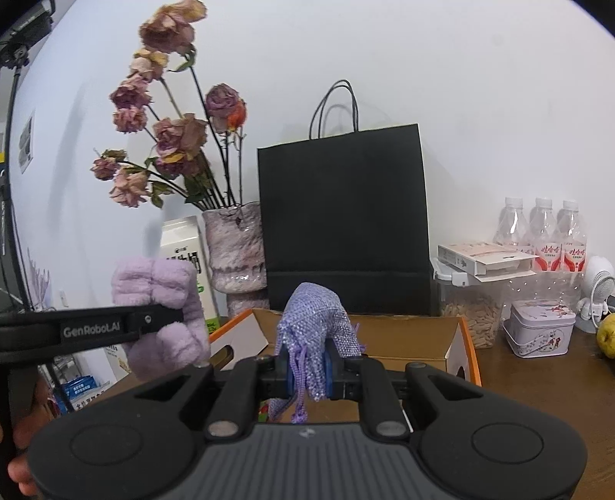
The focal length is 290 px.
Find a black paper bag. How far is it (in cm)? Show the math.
Position in the image: (346, 223)
Endpoints: (337, 135), (353, 313)
Apparent size = sqrt((353 - 337)**2 + (313 - 135)**2) = 179 px
Physical size ~ 25.9 cm
Distance = focal length * physical size / apparent size = 290 * 25.9 / 179 = 42.0 cm
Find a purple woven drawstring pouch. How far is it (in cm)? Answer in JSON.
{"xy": [313, 323], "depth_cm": 13.0}
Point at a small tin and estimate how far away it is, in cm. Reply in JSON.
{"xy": [538, 333], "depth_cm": 30.3}
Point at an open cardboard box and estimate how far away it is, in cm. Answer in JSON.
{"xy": [404, 339], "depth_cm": 37.7}
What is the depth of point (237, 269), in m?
0.463
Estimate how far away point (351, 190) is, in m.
0.377
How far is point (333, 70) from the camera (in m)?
0.423
